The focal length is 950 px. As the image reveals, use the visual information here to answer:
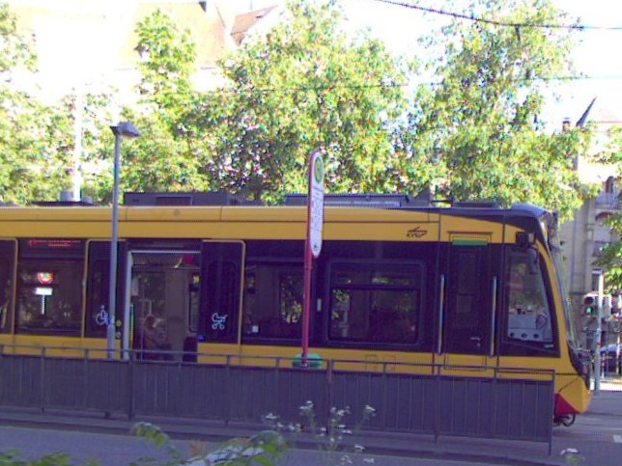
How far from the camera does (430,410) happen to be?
38.6ft

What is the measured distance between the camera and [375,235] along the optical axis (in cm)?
1450

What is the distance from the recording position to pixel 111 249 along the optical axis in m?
15.8

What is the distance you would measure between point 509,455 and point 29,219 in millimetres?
9254

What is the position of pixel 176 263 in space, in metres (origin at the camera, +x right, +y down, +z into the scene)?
(-2.53, 0.58, 17.89)

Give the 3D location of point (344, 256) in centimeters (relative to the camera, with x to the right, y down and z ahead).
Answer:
(51, 35, 1459)

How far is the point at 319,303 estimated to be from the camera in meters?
14.6

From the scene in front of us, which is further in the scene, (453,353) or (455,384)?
(453,353)

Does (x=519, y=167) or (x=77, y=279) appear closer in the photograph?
(x=77, y=279)

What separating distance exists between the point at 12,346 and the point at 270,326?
3859 mm

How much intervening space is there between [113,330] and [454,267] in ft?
18.8

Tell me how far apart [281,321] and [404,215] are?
2.76m

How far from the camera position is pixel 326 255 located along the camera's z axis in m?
14.7

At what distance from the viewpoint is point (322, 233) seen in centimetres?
1458

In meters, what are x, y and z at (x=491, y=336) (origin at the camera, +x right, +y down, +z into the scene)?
(2.63, 1.46, 13.81)

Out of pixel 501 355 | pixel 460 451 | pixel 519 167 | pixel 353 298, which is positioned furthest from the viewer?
pixel 519 167

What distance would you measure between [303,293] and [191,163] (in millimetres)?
27210

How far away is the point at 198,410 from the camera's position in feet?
43.6

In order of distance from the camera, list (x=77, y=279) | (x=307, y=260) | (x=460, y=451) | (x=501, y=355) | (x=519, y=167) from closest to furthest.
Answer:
(x=460, y=451) → (x=501, y=355) → (x=307, y=260) → (x=77, y=279) → (x=519, y=167)

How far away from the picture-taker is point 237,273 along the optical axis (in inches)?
591

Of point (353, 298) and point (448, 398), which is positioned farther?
point (353, 298)

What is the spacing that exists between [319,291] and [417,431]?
133 inches

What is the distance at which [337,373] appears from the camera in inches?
480
